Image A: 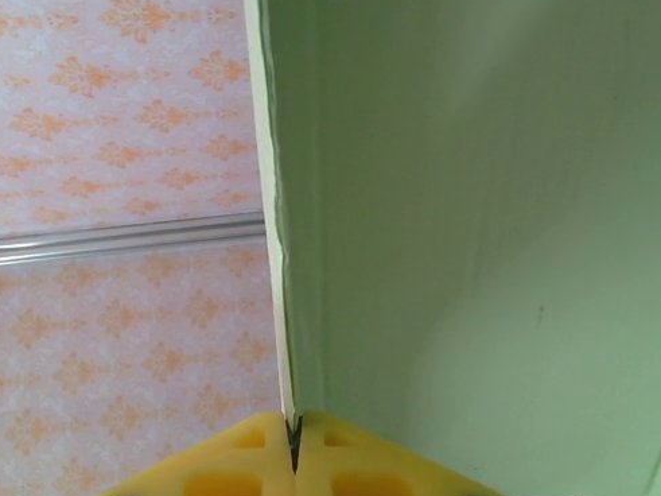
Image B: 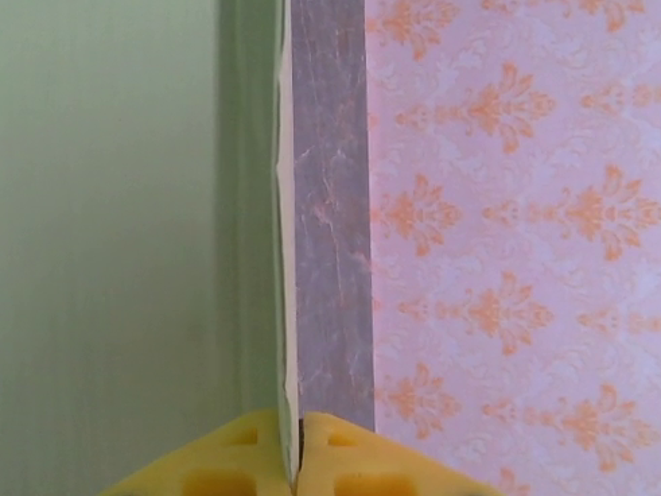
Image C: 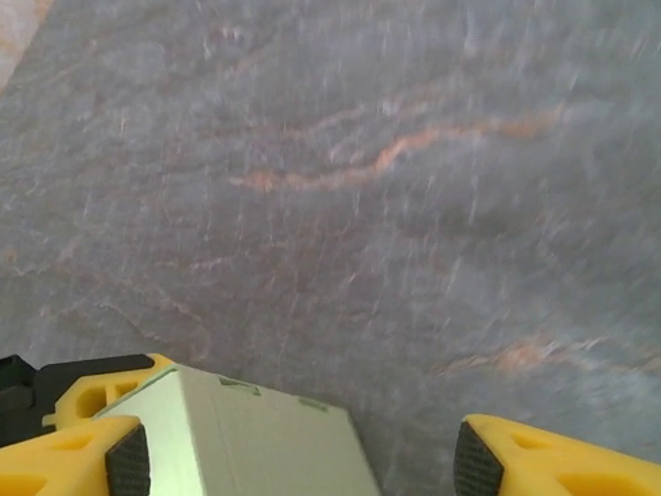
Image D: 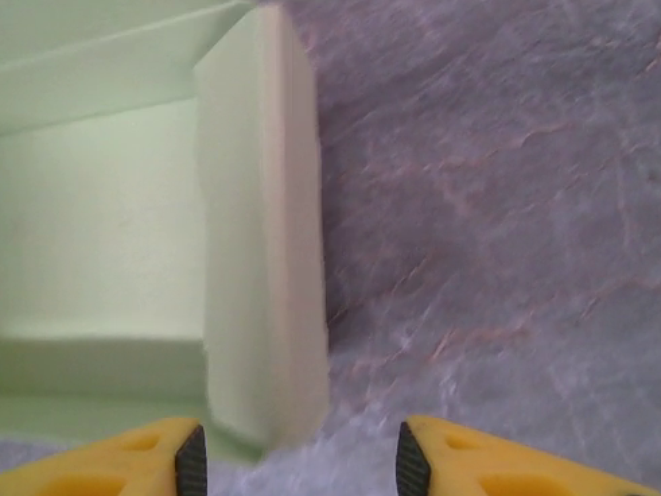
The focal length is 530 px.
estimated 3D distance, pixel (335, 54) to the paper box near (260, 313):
9.9 cm
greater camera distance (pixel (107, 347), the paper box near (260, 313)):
pixel (107, 347)
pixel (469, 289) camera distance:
16.8 cm
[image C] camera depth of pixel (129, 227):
33.8 cm
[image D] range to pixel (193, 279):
18.2 cm
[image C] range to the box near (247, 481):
14.3 cm
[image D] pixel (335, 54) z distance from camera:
17.9 cm
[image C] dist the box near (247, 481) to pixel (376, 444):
8.7 cm
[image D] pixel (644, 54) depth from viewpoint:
16.3 cm
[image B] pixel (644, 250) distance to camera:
34.1 cm
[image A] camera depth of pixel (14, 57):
42.4 cm
